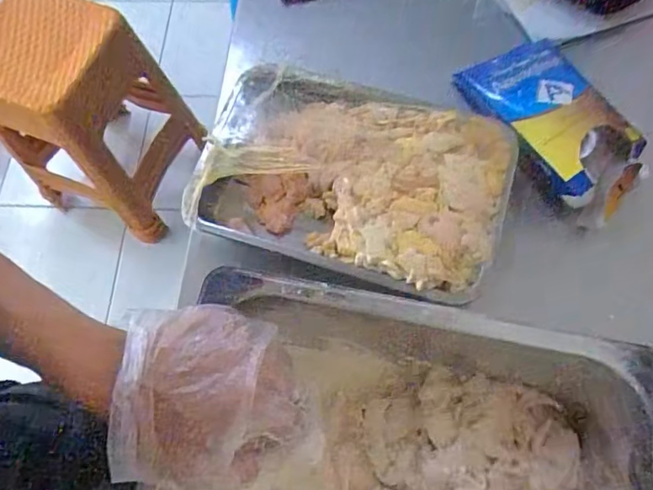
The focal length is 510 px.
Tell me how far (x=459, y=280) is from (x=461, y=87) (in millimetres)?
256

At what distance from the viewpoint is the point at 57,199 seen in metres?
1.410

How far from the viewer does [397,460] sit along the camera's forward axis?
43.6cm

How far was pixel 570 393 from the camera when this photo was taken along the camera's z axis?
396 mm

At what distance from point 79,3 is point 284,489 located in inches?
38.16

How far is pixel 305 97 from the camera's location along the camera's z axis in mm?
555

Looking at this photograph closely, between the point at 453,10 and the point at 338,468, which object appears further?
the point at 453,10

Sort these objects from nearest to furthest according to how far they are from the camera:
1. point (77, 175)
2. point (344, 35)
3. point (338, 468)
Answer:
point (338, 468) < point (344, 35) < point (77, 175)

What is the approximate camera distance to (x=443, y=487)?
425 mm

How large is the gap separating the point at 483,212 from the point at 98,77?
1.216 m

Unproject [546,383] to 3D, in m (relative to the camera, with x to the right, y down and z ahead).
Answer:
(0.173, 0.109, 0.404)

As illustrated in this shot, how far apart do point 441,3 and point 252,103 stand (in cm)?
41.0

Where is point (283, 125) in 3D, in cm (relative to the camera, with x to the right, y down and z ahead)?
(-4.7, -12.9, 55.1)

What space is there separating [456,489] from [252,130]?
1.294 ft

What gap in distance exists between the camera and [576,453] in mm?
393

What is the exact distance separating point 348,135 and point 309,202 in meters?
0.082

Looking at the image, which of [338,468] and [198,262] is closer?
[338,468]

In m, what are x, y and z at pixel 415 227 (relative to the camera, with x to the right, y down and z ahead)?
(0.084, -0.016, 0.487)

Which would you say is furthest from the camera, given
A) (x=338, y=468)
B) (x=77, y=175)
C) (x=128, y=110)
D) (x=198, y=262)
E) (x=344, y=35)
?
(x=128, y=110)

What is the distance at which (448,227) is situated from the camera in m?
0.484

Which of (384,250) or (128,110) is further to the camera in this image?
(128,110)

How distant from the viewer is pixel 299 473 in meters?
0.445

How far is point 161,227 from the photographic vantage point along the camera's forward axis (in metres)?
1.423
